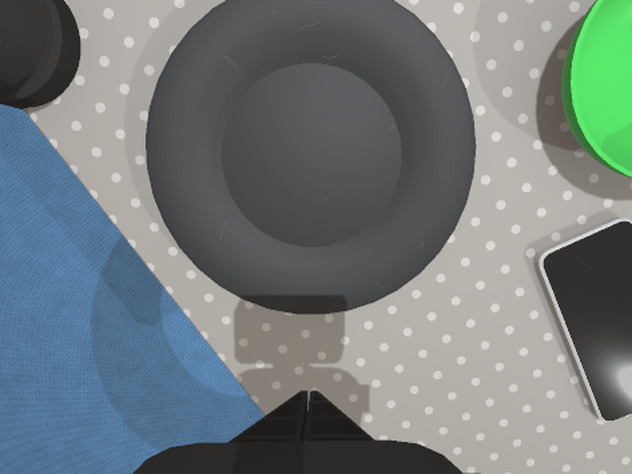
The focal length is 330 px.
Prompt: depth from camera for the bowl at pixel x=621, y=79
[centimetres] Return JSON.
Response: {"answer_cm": 22.7}

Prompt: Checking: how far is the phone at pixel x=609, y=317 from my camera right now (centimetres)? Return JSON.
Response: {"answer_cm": 24.8}

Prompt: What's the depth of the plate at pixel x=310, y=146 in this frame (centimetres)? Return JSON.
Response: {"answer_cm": 23.9}

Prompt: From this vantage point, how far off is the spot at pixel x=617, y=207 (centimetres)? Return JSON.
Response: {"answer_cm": 24.4}

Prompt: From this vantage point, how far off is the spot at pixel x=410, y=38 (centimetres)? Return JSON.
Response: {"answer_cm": 21.7}

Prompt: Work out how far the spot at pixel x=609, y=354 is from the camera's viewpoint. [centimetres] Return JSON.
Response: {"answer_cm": 25.2}

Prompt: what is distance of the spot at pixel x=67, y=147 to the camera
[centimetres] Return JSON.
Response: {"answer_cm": 24.8}

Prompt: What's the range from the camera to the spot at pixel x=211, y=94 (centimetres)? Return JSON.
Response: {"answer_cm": 23.0}

